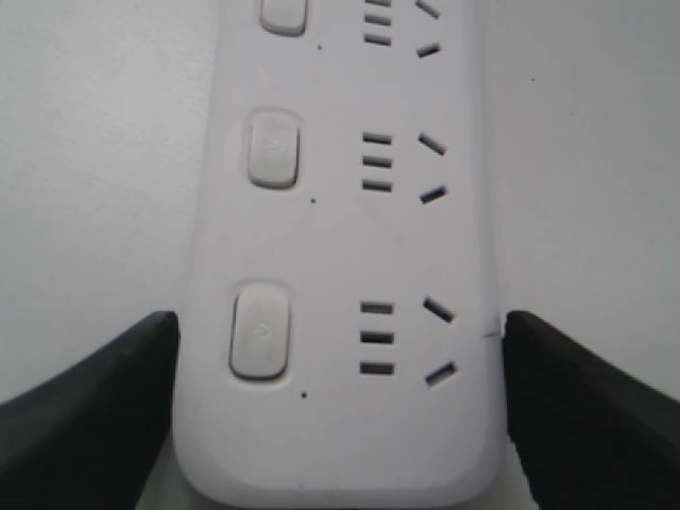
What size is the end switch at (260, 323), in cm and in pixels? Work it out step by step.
True span ≈ 2.0 cm
Opposite edges: (256, 379), (264, 282)
Apparent span = √((264 − 256)² + (379 − 282)²) = 97 px
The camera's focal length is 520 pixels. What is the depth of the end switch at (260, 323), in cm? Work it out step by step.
Depth = focal length × true span / apparent span = 520 × 2.0 / 97 = 10.7 cm
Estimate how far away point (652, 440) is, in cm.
6.8
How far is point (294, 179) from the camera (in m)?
0.12
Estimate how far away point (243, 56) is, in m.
0.13
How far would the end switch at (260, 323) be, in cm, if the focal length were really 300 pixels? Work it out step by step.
Depth = focal length × true span / apparent span = 300 × 2.0 / 97 = 6.2 cm
